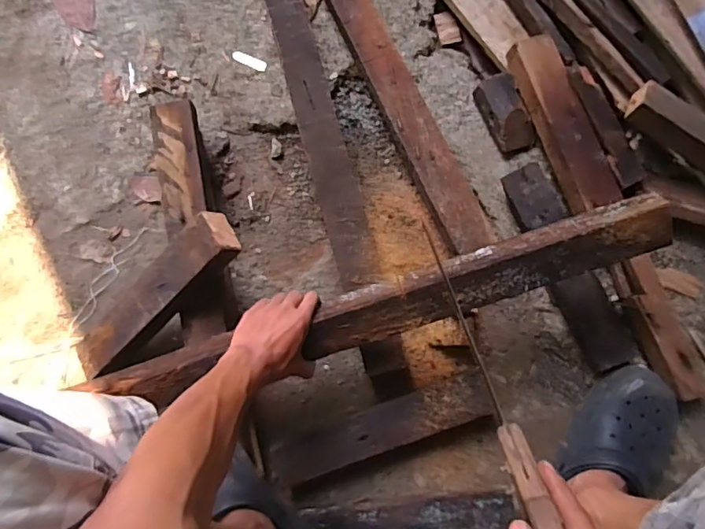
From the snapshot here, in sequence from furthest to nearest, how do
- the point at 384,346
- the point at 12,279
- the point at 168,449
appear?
the point at 12,279 → the point at 384,346 → the point at 168,449

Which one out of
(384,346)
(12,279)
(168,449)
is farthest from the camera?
(12,279)

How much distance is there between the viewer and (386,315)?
0.649 meters

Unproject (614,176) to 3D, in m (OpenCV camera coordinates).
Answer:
(0.383, -0.128, 0.780)

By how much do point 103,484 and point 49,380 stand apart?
549mm

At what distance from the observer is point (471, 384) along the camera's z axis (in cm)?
78.0

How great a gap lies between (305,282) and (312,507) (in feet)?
1.096

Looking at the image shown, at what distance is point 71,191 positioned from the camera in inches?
34.48

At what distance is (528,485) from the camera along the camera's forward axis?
40.0cm

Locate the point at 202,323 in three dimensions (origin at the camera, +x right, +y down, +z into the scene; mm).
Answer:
(-210, 83, 746)

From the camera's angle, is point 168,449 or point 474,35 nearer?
point 168,449

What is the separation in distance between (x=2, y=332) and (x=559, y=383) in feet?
2.869

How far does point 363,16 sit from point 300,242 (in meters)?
0.372

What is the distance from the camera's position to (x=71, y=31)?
2.993ft

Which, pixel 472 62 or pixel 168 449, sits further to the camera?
pixel 472 62

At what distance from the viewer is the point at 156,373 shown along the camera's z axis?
676 millimetres

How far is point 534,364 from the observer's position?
2.666 ft

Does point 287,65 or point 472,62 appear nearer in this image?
point 287,65

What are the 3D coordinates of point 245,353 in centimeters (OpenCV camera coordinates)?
(-11.5, 9.6, 57.4)

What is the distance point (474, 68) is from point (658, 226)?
42.8 cm

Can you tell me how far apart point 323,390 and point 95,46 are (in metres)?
0.693

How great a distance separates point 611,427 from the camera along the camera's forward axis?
2.344 ft

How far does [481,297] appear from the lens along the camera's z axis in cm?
64.6
